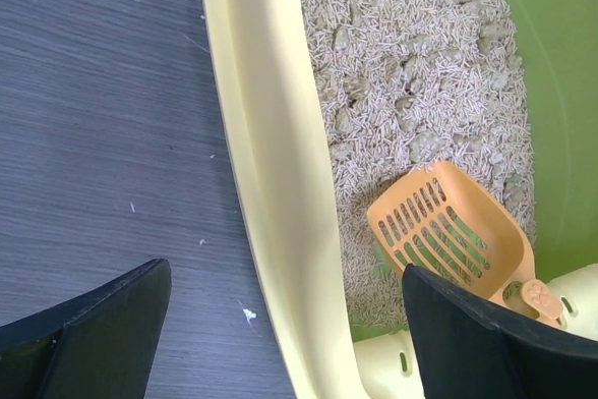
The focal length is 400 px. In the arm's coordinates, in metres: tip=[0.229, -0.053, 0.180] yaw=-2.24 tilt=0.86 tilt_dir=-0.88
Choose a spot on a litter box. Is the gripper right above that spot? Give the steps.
Litter box: pixel (355, 375)
Going straight down, the gripper lands at: (252, 246)
Error right in the picture ≈ 0.056 m
Error up in the picture ≈ -0.073 m
Picture right, in the arm's axes = (cos(yaw), sin(yaw)) = (cos(-2.24), sin(-2.24)) = (-0.620, -0.784)
Picture up, in the arm's axes = (-sin(yaw), cos(yaw)) = (0.784, -0.620)
Move = error right * picture right + error up * picture up = 0.056 * (-0.620, -0.784) + (-0.073) * (0.784, -0.620) = (-0.092, 0.001) m
Target = tip + move = (0.229, -0.053) + (-0.092, 0.001) = (0.137, -0.052) m
Distance to move = sqrt((-0.092)^2 + 0.001^2) = 0.092 m
Lined up (within 0.02 m)? 0.092 >= 0.02, so no
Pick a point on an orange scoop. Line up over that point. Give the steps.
Orange scoop: pixel (436, 221)
Going straight down, the gripper lands at: (252, 246)
Error right in the picture ≈ 0.158 m
Error up in the picture ≈ 0.011 m
Picture right, in the arm's axes = (cos(yaw), sin(yaw)) = (cos(-2.24), sin(-2.24)) = (-0.620, -0.784)
Picture up, in the arm's axes = (-sin(yaw), cos(yaw)) = (0.784, -0.620)
Move = error right * picture right + error up * picture up = 0.158 * (-0.620, -0.784) + 0.011 * (0.784, -0.620) = (-0.089, -0.131) m
Target = tip + move = (0.229, -0.053) + (-0.089, -0.131) = (0.140, -0.184) m
Distance to move = sqrt((-0.089)^2 + (-0.131)^2) = 0.158 m
Already lined up (within 0.02 m)? 0.158 >= 0.02, so no
